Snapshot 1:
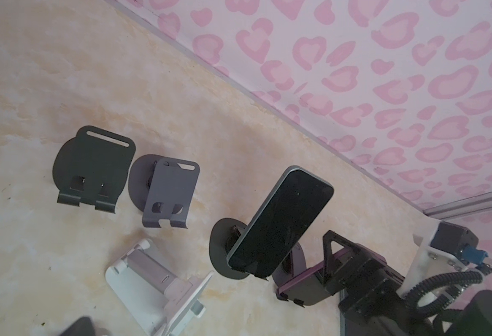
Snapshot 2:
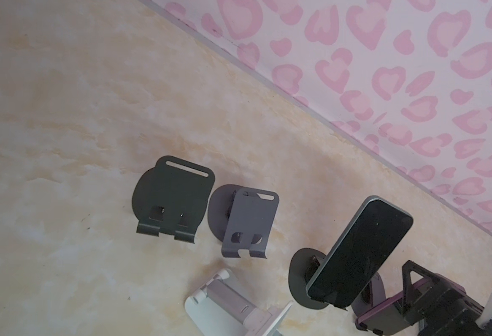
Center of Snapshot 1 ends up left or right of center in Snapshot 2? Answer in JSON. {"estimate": "right"}
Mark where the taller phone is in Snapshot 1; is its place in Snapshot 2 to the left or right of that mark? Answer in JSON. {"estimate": "right"}
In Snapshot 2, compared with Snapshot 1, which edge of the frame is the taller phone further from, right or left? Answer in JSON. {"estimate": "left"}
